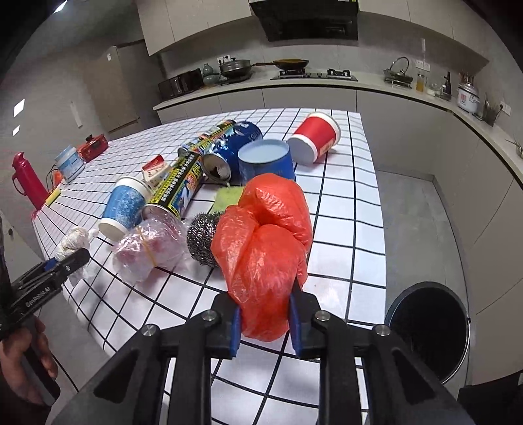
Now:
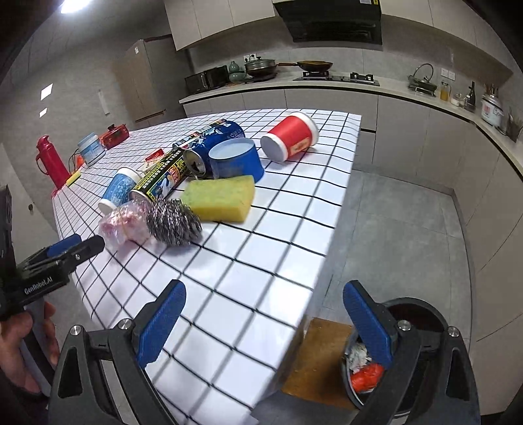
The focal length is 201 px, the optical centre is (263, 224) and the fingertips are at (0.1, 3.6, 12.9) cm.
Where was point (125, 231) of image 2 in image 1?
[151, 258]
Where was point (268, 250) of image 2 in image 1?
[334, 257]
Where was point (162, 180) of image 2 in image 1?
[182, 190]
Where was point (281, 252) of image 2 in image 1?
[350, 258]
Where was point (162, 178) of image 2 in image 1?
[182, 188]
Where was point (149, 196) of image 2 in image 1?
[172, 210]
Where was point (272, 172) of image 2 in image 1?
[303, 175]
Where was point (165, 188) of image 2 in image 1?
[186, 199]
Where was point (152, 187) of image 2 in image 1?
[173, 199]
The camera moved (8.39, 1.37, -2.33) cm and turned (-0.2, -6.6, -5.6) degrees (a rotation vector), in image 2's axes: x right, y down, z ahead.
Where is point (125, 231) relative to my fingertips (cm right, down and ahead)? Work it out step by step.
Match in image 1: (151, 258)
Lens distortion: too large to triangulate
Estimated depth ~ 21.1 cm
Right of the camera ~ -17.7 cm
Down from the camera ~ 0.8 cm
From the fingertips = (right, down, depth) - fingertips = (-17.7, 0.8, 21.1) - (0.1, 3.6, 12.9) = (-17.8, -2.8, 8.2) cm
Between the fingers? no
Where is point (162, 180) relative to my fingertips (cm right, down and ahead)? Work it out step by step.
Match in image 1: (182, 190)
Lens distortion: too large to triangulate
Estimated depth ~ 27.6 cm
Right of the camera ~ -15.6 cm
Down from the camera ~ -6.9 cm
From the fingertips = (right, down, depth) - fingertips = (-15.6, -6.9, 27.6) - (0.1, 3.6, 12.9) = (-15.7, -10.5, 14.7) cm
Between the fingers? no
